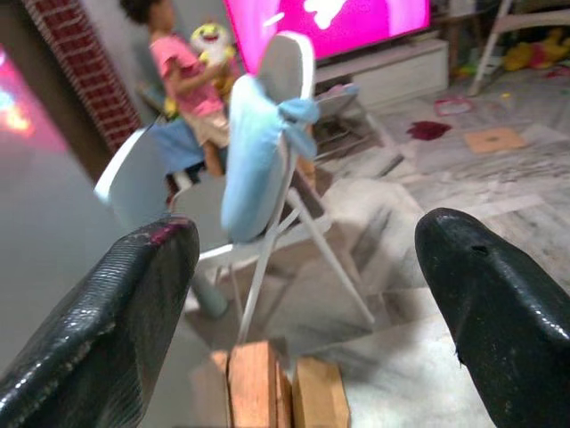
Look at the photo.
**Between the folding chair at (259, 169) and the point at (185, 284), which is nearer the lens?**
The point at (185, 284).

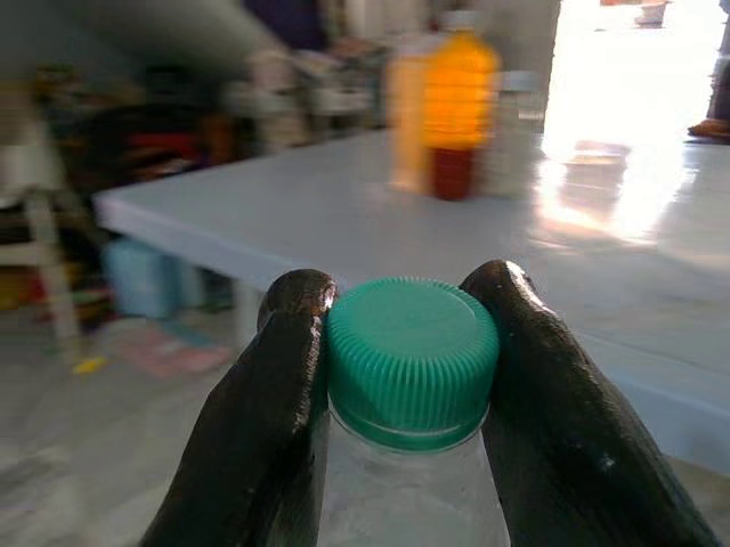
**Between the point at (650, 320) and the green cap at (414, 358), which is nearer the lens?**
The green cap at (414, 358).

